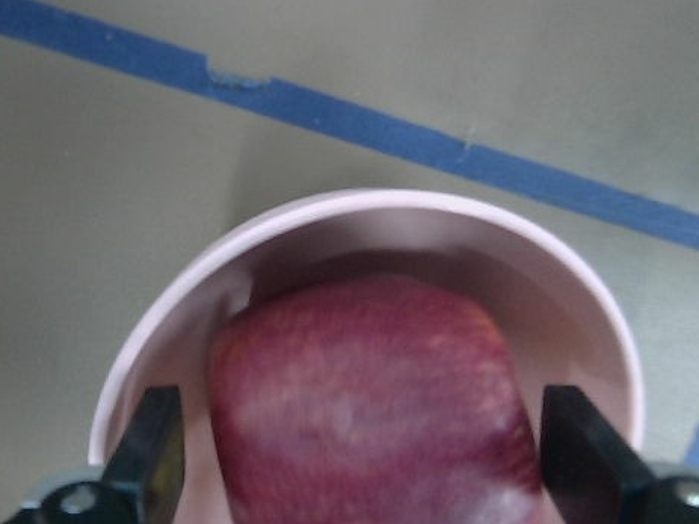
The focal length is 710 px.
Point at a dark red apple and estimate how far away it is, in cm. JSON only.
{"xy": [373, 434], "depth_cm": 14.5}
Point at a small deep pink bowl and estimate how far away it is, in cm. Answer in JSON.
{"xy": [560, 320], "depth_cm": 19.4}
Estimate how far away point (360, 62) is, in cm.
17.9
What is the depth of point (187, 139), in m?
0.18
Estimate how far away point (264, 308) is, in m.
0.17
